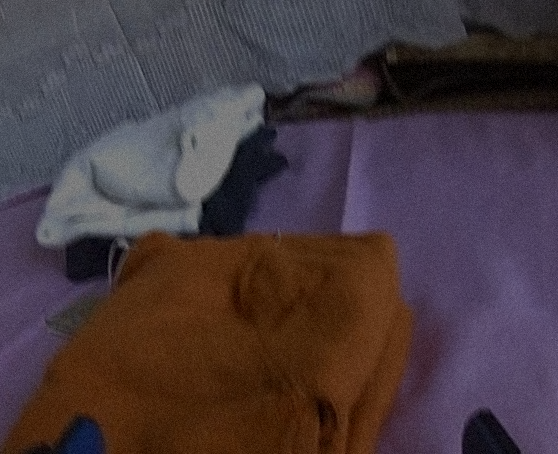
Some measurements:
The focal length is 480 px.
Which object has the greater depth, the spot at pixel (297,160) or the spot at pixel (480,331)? the spot at pixel (297,160)
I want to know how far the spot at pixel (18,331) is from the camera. 342 mm
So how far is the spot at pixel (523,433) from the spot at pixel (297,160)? 372 mm
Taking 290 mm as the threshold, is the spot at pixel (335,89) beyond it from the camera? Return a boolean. true
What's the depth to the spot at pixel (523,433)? 162 mm
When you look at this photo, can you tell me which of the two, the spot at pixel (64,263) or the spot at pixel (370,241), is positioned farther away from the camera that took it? the spot at pixel (64,263)
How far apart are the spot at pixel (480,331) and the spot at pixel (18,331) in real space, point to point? 341 mm
